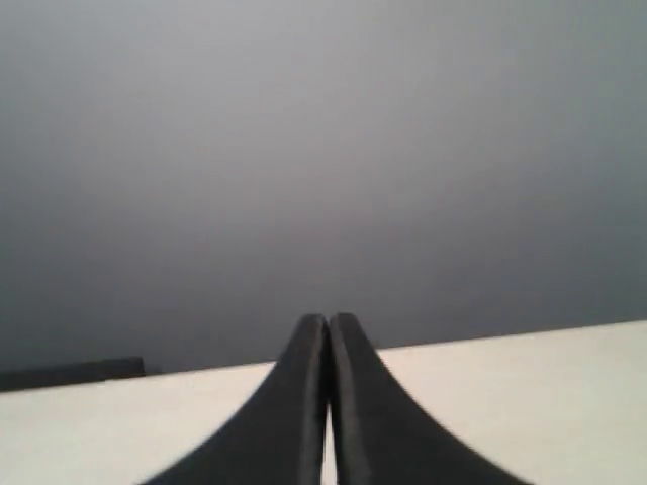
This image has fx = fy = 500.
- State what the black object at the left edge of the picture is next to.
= It is next to the far edge of the pale surface, in front of the grey background.
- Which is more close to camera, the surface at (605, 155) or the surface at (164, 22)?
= surface at (164, 22)
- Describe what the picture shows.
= A dark gripper with its two fingers together points out over a pale, mostly bare surface, with a plain grey background behind it and a low black object at the left.
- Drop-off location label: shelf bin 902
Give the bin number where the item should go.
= Bin 902
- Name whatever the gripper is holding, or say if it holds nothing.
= Nothing visible
